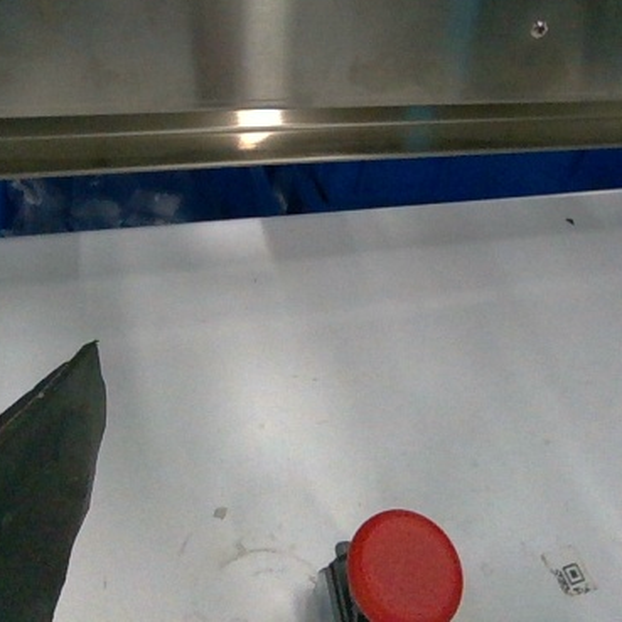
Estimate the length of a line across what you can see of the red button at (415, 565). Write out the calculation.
Physical size ≈ 3.7 cm
Endpoints: (348, 565), (461, 565)
Apparent size = 461 - 348 = 113 px
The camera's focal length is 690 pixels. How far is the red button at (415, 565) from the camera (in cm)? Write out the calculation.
Depth = focal length * physical size / apparent size = 690 * 3.7 / 113 = 22.6 cm
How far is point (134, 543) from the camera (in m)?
0.28
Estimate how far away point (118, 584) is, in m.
0.27
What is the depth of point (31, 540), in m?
0.08
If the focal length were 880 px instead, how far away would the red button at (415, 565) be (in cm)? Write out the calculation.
Depth = focal length * physical size / apparent size = 880 * 3.7 / 113 = 28.8 cm
